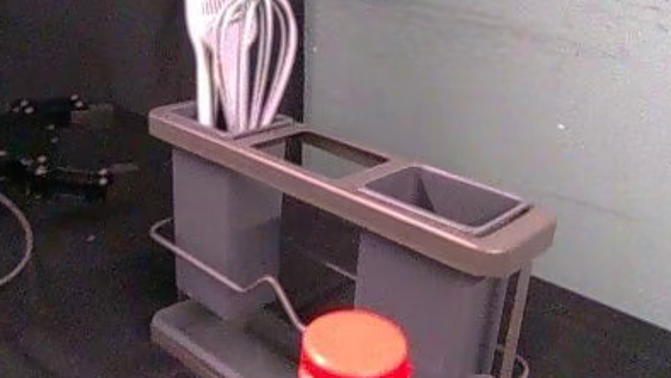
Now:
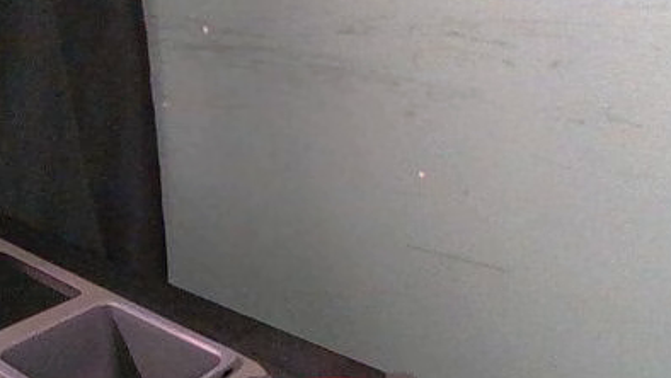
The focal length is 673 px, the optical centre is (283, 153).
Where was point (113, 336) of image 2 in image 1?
[418, 189]
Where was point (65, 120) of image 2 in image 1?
hidden
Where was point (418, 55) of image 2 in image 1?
[571, 16]
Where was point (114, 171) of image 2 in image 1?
hidden
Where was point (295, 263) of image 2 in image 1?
hidden
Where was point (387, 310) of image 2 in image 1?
hidden
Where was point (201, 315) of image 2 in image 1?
hidden
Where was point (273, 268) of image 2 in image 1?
hidden
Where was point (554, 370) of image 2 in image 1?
out of view
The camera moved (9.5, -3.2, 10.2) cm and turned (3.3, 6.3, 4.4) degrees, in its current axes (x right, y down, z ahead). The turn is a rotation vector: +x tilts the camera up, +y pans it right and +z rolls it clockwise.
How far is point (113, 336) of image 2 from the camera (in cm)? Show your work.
In image 1: (418, 189)
Lens distortion: small
With the camera's turn undone = (418, 189) rotated by (-3.3, -6.3, -4.4) degrees = (347, 220)
Shift in x = 347 − 113 = 234 px
Pixels from centre = 347 − 283 = 64 px
Depth = (focal length × move right − pixels from centre × move ahead) / shift = (673 × 9.5 − 64 × 10.2) / 234 = (6393.5 − 652.8) / 234 = 5740.7 / 234 = 24.5 cm
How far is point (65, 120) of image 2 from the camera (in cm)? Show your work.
In image 1: hidden, so can't triangulate
Depth by eye ≈ 96.4 cm
